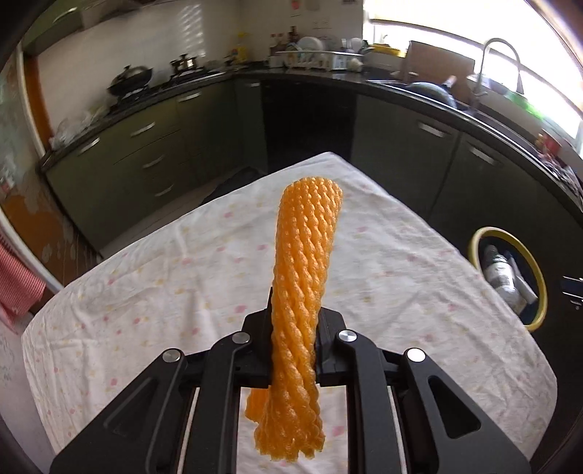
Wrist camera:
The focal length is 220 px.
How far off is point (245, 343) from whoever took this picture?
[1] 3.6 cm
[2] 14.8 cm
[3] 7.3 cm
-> 3
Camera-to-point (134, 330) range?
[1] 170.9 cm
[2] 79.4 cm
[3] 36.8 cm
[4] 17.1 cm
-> 4
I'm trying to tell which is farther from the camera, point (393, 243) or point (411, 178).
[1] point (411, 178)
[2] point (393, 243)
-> 1
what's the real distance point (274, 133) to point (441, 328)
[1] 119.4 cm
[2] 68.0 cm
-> 1
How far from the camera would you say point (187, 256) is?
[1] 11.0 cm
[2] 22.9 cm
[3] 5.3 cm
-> 2
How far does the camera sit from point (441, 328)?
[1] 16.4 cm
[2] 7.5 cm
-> 1
